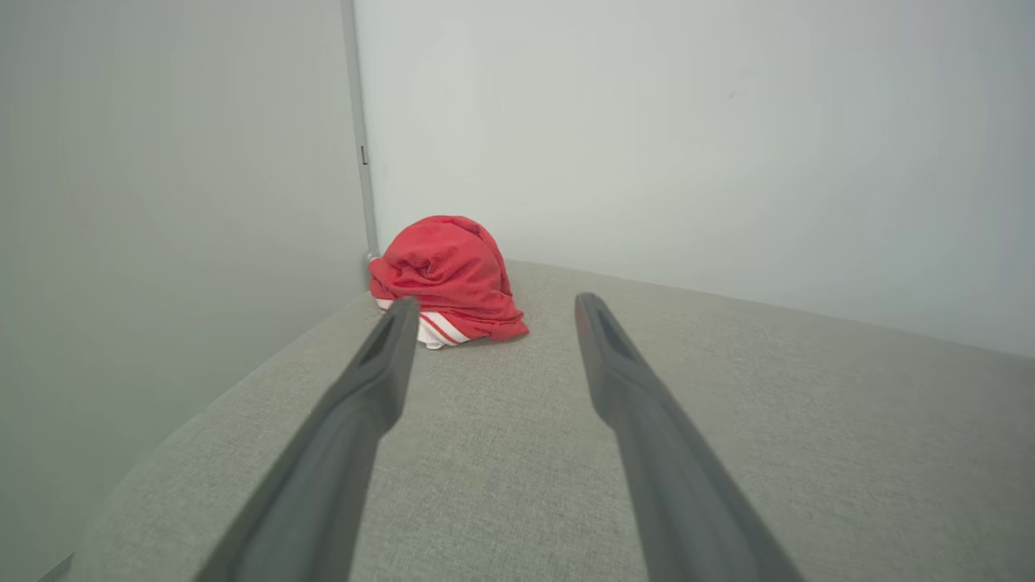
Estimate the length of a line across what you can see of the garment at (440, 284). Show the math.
Actual size ≈ 12.6 cm
Opposite edges: (417, 222), (461, 342)
Size in pixels = sqrt((461 - 417)^2 + (342 - 222)^2) = 128 px
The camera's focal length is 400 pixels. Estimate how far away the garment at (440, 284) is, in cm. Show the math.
Depth = focal length * actual size / size in pixels = 400 * 12.6 / 128 = 39.4 cm
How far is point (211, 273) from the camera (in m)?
0.542
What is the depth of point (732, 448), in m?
0.267
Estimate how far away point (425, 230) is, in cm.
38.3
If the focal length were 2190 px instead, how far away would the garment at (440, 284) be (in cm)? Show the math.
Depth = focal length * actual size / size in pixels = 2190 * 12.6 / 128 = 215.6 cm
